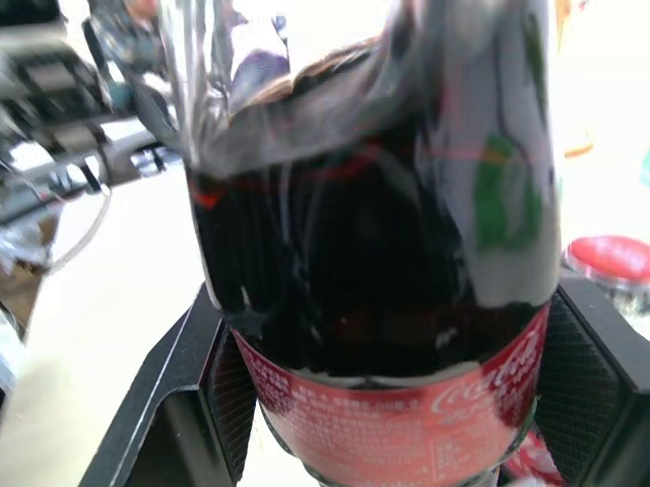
Operator: depth check: the spot at (23,107) vs the spot at (285,413), which is farther
Robot: The spot at (23,107).
Operator: Is the spot at (345,459) at less than 5 in from the camera?
Robot: Yep.
Operator: Give me the direct distance from the spot at (19,423) to the spot at (285,413). (in inches)
Robot: Approx. 15.7 in.
Operator: The spot at (579,431) — depth in inches?
Robot: Approx. 2.5 in.
Operator: Does the spot at (312,435) sit beyond the 4.9 in mark from the camera?
Robot: Nope.
Operator: What distance is the spot at (19,423) from the camera at in inches?
Robot: Approx. 13.5 in.
